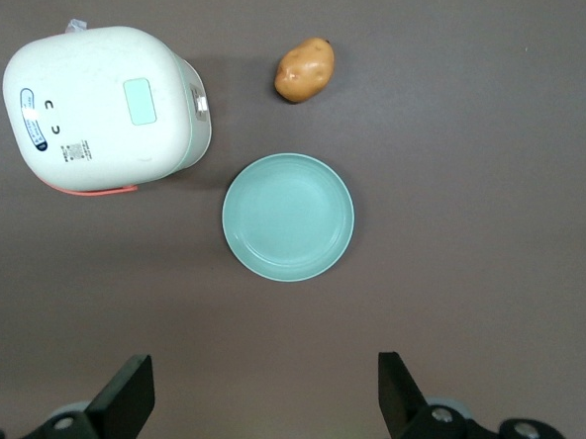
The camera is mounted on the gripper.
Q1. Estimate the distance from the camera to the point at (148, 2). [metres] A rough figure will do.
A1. approximately 0.54 m

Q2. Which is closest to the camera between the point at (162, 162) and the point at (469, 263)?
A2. the point at (162, 162)

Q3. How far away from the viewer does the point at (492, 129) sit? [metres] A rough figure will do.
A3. approximately 0.57 m

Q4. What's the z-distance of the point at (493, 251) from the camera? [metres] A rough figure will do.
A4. approximately 0.61 m

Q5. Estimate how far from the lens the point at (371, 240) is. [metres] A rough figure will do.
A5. approximately 0.61 m

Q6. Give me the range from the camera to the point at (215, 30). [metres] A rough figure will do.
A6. approximately 0.54 m

